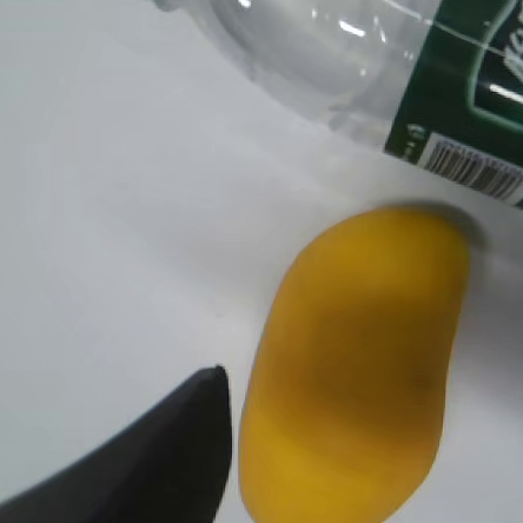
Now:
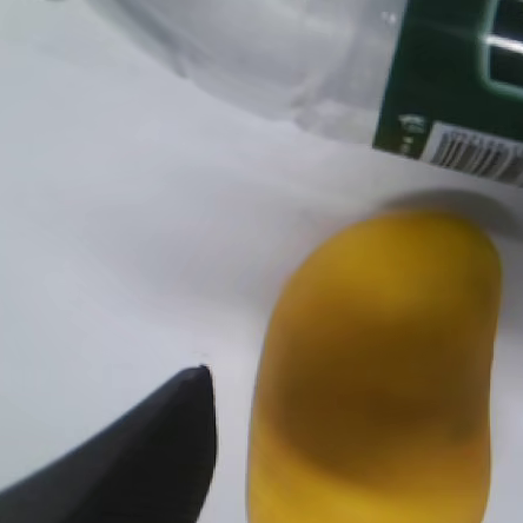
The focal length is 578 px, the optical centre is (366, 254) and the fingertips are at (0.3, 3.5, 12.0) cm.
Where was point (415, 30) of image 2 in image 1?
[425, 67]
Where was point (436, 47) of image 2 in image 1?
[438, 79]
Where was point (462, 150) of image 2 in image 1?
[449, 157]
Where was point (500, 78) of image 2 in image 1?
[480, 105]
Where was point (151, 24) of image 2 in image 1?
[237, 35]
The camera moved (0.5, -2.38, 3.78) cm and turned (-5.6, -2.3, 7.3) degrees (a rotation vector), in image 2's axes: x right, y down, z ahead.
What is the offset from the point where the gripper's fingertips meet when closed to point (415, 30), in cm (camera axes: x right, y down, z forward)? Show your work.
In image 1: (425, 67)
Lens distortion: small
With the camera's turn undone = (425, 67) rotated by (5.6, 2.3, -7.3) degrees = (422, -6)
Shift in y = -6 - 30 = -36 px
Pixels from centre = -6 - 254 = -260 px
Depth = (focal length * move down - pixels from centre * move ahead) / shift = (578 * (-2.38) - (-260) * 3.78) / (-36) = (-1375.64 - (-982.8)) / (-36) = -392.84 / (-36) = 10.9 cm
Right of the camera = (x - centre x) * depth / focal length = (415 - 366) * 10.9 / 578 = 0.9 cm
Down from the camera = (y - centre y) * depth / focal length = (30 - 254) * 10.9 / 578 = -4.2 cm
Offset = (right, down, depth) - fingertips = (0.9, -4.2, 10.9) - (0.3, 3.5, 12.0) = (0.6, -7.7, -1.1) cm
Would the fingertips close on that exact spot? no
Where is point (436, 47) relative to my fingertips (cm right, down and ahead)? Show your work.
In image 1: (438, 79)
Lens distortion: small
With the camera's turn undone = (438, 79) rotated by (5.6, 2.3, -7.3) degrees = (437, 5)
Shift in y = 5 - 47 = -42 px
Pixels from centre = 5 - 254 = -249 px
Depth = (focal length * move down - pixels from centre * move ahead) / shift = (578 * (-2.38) - (-249) * 3.78) / (-42) = (-1375.64 - (-941.22)) / (-42) = -434.42 / (-42) = 10.3 cm
Right of the camera = (x - centre x) * depth / focal length = (436 - 366) * 10.3 / 578 = 1.2 cm
Down from the camera = (y - centre y) * depth / focal length = (47 - 254) * 10.3 / 578 = -3.7 cm
Offset = (right, down, depth) - fingertips = (1.2, -3.7, 10.3) - (0.3, 3.5, 12.0) = (0.9, -7.2, -1.7) cm
Would the fingertips close on that exact spot? no
